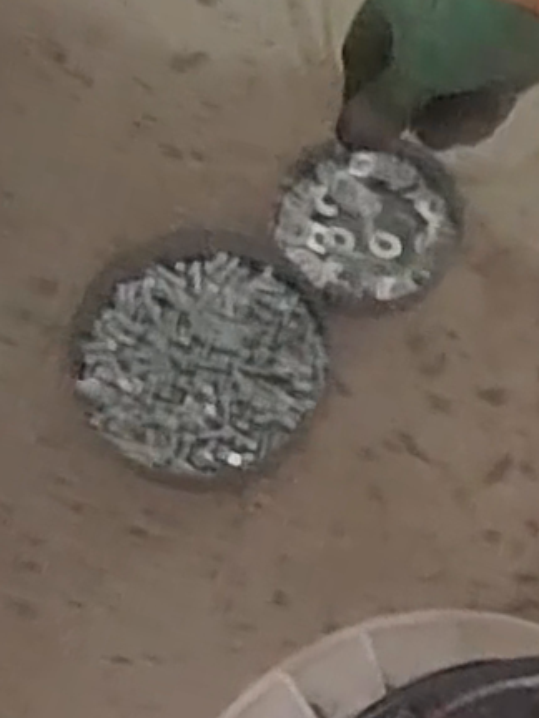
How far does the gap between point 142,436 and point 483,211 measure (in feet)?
0.775

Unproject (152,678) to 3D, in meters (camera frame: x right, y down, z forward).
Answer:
(-0.059, 0.161, 0.593)

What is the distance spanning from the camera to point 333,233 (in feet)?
2.189

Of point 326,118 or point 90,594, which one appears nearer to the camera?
point 90,594

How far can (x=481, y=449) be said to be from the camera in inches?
24.61

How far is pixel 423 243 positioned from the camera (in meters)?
0.668

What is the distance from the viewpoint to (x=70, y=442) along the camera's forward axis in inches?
24.94

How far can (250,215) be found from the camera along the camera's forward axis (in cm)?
67.3

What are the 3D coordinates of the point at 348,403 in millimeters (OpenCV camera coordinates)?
(43, 24, 636)

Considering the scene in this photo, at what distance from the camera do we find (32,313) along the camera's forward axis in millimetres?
660

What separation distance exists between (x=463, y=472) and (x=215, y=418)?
13.6 centimetres

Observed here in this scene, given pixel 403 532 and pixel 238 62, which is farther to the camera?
pixel 238 62

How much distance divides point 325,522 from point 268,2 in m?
0.327

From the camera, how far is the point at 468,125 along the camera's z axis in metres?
0.545

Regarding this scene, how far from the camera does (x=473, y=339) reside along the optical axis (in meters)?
0.650

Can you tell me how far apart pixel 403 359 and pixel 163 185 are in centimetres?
17.4

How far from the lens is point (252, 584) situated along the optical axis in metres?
0.606

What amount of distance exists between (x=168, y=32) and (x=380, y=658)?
0.463 m

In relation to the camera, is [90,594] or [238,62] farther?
[238,62]

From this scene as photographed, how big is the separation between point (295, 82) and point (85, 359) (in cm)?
21.7

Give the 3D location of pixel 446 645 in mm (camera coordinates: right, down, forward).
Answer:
(59, 96, 383)

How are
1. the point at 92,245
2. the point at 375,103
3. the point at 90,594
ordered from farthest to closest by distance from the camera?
the point at 92,245 > the point at 90,594 > the point at 375,103

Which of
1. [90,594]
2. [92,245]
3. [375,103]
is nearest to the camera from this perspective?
[375,103]
